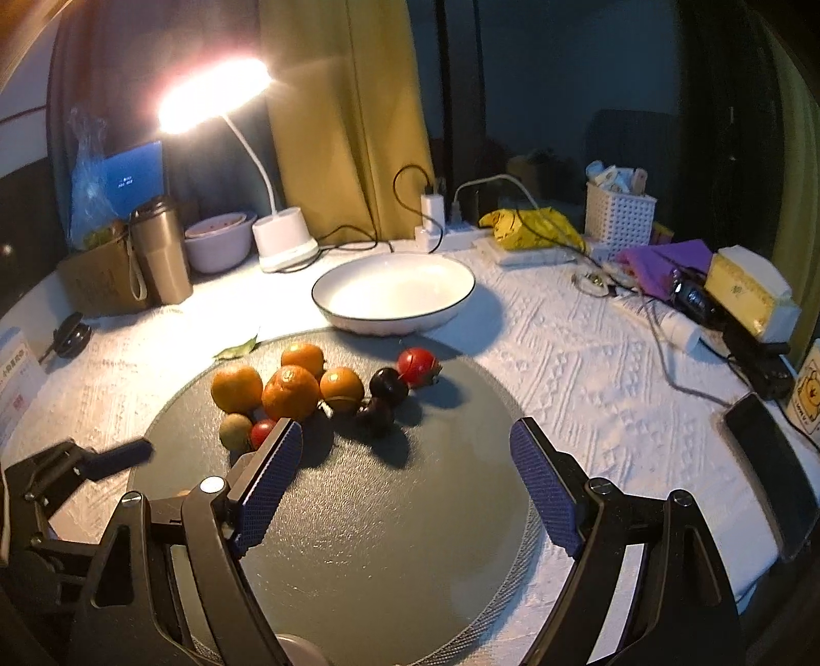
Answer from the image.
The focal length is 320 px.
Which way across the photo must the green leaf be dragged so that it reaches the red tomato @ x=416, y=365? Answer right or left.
Right.
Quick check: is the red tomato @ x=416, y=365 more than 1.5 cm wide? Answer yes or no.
Yes.
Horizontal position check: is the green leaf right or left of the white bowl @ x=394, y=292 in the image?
Left.
